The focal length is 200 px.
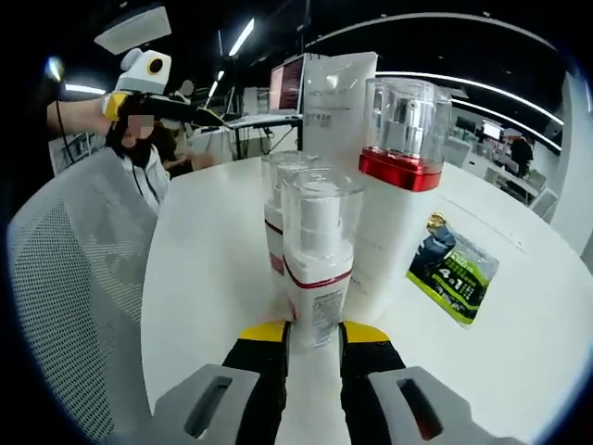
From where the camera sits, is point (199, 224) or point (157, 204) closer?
point (199, 224)

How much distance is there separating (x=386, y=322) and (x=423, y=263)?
0.097 meters

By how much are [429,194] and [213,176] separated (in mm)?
493

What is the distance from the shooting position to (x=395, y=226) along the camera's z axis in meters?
0.085

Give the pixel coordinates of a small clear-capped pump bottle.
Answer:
(317, 240)

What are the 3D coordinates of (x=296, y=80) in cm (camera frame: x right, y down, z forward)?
(-4.1, -54.5, 55.0)

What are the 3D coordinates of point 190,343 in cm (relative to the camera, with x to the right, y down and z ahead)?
(-9.7, 9.2, 12.0)

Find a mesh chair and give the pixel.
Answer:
[74, 305]

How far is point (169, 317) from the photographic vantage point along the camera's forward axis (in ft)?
0.445

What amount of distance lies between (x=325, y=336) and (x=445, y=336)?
0.117m

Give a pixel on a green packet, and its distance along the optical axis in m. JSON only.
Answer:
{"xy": [453, 269], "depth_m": 0.188}

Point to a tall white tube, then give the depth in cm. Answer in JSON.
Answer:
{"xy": [338, 102], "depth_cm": 9.6}

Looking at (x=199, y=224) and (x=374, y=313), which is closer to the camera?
(x=374, y=313)

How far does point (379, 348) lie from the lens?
0.250 ft

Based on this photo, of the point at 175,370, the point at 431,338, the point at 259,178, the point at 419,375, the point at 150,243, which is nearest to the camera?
the point at 419,375

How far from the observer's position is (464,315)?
5.39 inches

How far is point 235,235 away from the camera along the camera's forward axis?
24.5 centimetres

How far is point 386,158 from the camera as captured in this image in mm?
78

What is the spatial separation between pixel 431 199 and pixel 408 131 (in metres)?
0.035

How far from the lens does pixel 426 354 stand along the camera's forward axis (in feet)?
0.377

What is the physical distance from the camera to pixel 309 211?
63 mm
